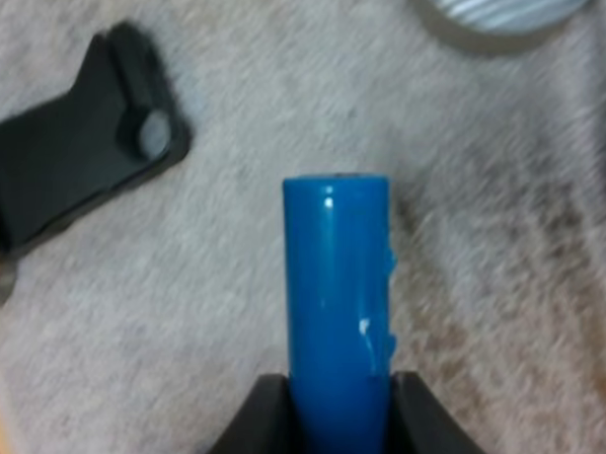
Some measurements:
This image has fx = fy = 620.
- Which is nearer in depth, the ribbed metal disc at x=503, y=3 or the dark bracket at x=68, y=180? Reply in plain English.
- Weighing the ribbed metal disc at x=503, y=3 against the dark bracket at x=68, y=180 for camera distance, the nearer is the ribbed metal disc.
